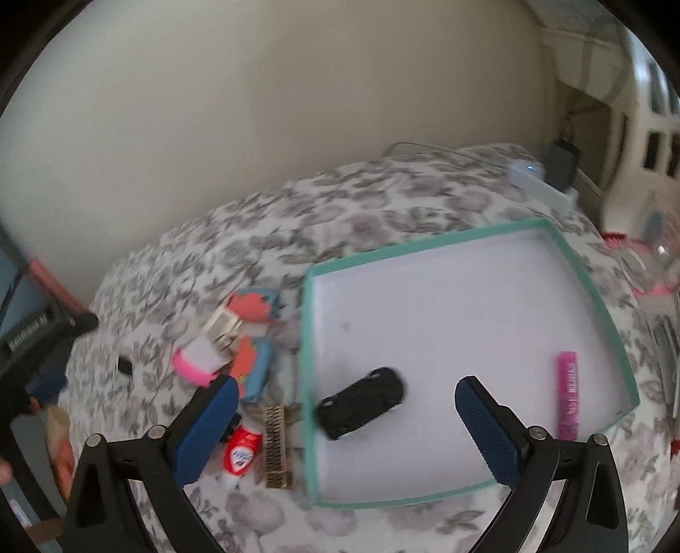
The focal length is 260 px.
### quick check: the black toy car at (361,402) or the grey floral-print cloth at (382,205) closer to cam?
black toy car

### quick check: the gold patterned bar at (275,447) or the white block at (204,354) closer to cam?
gold patterned bar

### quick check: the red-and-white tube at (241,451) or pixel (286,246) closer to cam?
red-and-white tube at (241,451)

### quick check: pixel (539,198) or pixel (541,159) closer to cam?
pixel (539,198)

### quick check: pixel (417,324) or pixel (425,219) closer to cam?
pixel (417,324)

